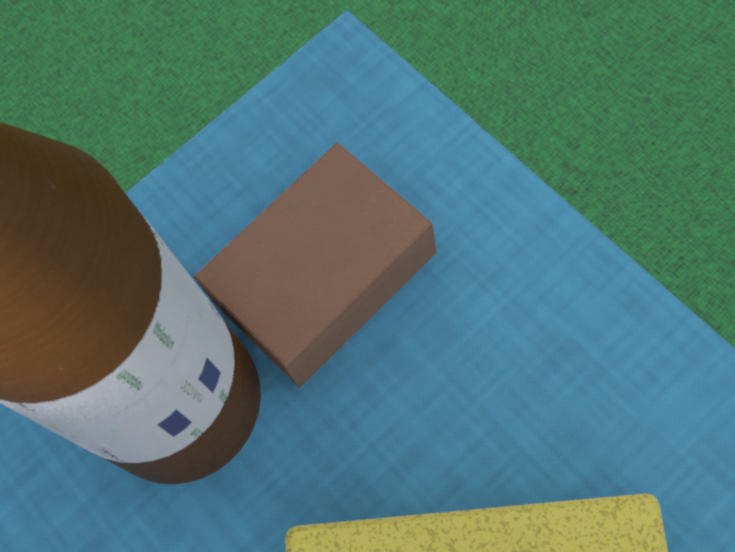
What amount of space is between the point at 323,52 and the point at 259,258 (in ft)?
0.345

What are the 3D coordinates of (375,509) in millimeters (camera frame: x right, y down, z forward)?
(3, 78, 340)

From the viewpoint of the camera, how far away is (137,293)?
0.777ft

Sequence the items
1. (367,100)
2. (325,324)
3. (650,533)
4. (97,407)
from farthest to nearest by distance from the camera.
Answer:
(367,100), (325,324), (650,533), (97,407)

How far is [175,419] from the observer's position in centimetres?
29.2

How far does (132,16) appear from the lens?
4.277ft

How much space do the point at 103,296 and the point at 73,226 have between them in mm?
18

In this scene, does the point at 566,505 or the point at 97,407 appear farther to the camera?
the point at 566,505

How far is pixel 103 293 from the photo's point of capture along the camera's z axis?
22.4 cm

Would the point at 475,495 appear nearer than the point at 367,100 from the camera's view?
Yes

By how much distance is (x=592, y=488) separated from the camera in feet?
1.096

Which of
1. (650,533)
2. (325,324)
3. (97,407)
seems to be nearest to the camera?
(97,407)

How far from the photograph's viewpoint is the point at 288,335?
336mm

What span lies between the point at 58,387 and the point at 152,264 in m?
0.036

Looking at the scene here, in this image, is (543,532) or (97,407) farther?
(543,532)

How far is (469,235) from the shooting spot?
372mm

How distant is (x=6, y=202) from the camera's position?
199 mm

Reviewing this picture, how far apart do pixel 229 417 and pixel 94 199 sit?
0.122 metres

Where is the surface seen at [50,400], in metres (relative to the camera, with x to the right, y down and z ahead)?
(-0.076, 0.030, 0.244)

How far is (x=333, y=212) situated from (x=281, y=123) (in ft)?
0.212

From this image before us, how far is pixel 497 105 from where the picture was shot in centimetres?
119.5

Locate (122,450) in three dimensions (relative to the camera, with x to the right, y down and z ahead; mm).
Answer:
(-72, 51, 297)

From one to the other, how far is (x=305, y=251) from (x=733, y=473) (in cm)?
15.9
